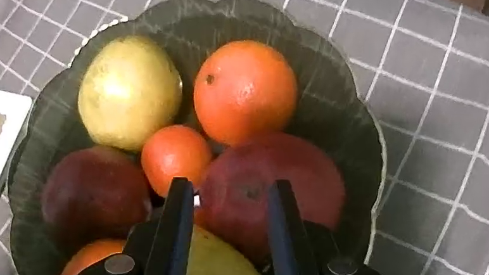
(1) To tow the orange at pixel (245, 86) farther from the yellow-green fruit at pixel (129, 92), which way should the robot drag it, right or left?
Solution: right
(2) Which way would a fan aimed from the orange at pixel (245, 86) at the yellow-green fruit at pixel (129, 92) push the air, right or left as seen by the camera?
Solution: left
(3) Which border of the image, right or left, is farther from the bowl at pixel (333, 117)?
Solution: left
